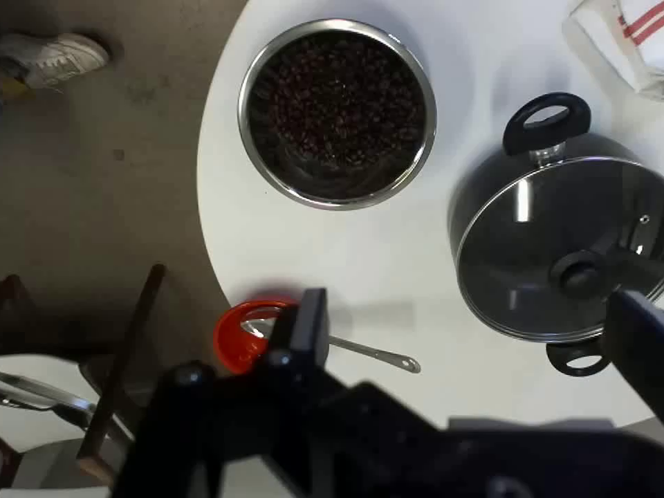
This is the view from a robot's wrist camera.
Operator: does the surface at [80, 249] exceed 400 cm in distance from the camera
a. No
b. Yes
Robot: a
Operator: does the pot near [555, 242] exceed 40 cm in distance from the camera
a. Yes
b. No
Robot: a
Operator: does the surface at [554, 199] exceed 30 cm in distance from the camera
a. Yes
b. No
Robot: a
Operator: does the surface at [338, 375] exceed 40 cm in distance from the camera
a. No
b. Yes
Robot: b
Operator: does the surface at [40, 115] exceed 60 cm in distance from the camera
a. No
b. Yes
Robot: b
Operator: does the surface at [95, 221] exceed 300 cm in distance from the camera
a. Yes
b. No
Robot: b
